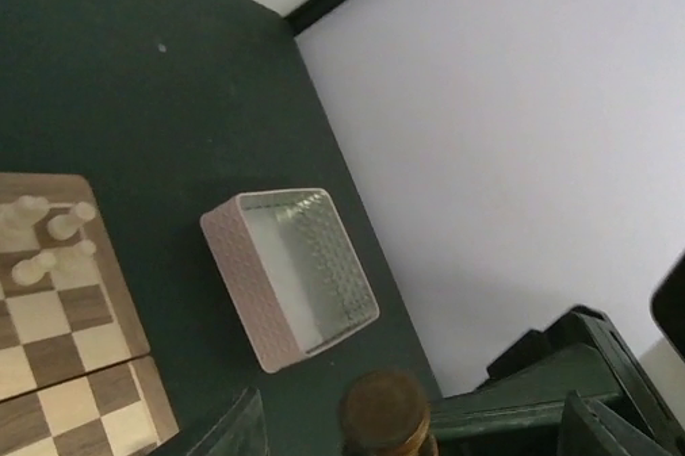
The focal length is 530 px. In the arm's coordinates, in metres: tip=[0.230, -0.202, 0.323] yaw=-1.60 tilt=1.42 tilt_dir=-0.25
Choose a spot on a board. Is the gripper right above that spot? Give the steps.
Board: at (52, 444)
Going straight down, the gripper lands at: (414, 424)
Gap right in the image: about 0.047 m (measured parallel to the ground, though from here the point appears left of the landing spot)
Gap up in the image: about 0.100 m (measured parallel to the ground, though from here the point appears below the landing spot)
Image right, in the arm's axes = (cos(yaw), sin(yaw)) = (cos(-1.60), sin(-1.60)) = (-0.029, -1.000)
Image up, in the arm's axes = (-sin(yaw), cos(yaw)) = (1.000, -0.029)
Move = gap right * image right + gap up * image up = 0.047 * (-0.029, -1.000) + 0.100 * (1.000, -0.029) = (0.099, -0.050) m
Target = tip + move = (0.230, -0.202) + (0.099, -0.050) = (0.329, -0.252) m
Length of the move = sqrt(0.099^2 + (-0.050)^2) = 0.111 m
Lined up (within 0.02 m)? 0.111 >= 0.02, so no
